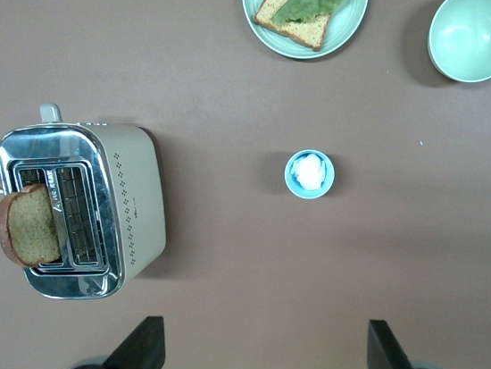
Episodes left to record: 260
> Before grasping the spot at pixel x=308, y=175, what lateral and vertical alignment move is needed in cm?
Translate 4.4 cm right and 7.9 cm up.
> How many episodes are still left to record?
260 episodes
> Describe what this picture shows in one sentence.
A view from above of a grey-brown surface with a white and chrome toaster, a small blue dish holding something white, a plate of food and an empty bowl, with dark gripper fingers at the bottom edge.
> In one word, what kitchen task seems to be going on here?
Toasting
> How far must the end effector move forward until its tips are level with the spot at pixel x=308, y=175 in cm?
Something like 43.8 cm.
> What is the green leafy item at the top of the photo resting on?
The green leafy item is resting on a slice of bread on a plate.
